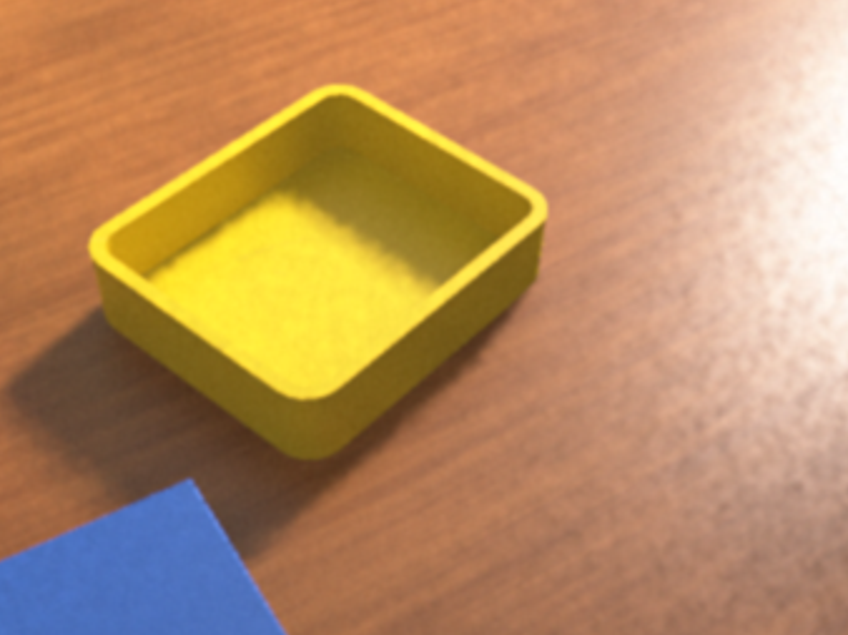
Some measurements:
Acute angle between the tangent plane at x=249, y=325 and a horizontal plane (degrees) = 0°
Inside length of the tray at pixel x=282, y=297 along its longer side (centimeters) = 7 cm
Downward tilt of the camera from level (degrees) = 46°
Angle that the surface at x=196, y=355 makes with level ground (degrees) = 90°
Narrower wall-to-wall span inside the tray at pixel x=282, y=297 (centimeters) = 5 cm
